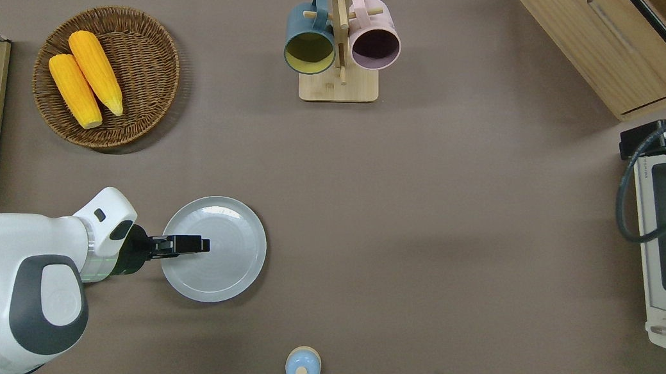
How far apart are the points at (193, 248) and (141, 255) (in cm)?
7.5
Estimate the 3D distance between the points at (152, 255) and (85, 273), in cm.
11.9
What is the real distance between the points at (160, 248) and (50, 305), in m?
0.191
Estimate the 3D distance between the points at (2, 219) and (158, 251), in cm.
21.3
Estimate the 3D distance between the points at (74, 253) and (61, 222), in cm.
4.4
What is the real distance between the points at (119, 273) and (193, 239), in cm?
11.0
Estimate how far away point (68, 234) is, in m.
0.548
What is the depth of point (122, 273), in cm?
63.5
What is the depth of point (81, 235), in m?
0.560
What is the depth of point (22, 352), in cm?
45.1
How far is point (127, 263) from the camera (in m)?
0.626
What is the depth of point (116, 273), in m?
0.628
